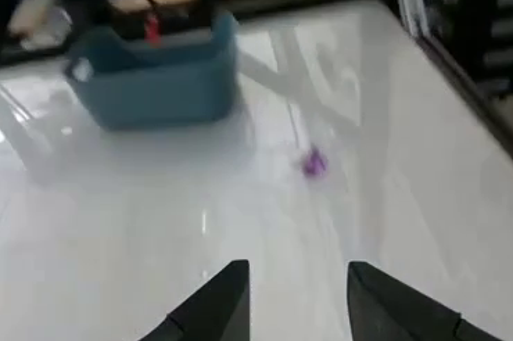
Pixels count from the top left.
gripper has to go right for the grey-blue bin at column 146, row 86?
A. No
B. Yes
A. No
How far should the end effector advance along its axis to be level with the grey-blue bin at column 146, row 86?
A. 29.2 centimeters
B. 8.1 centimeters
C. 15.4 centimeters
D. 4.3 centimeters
A. 29.2 centimeters
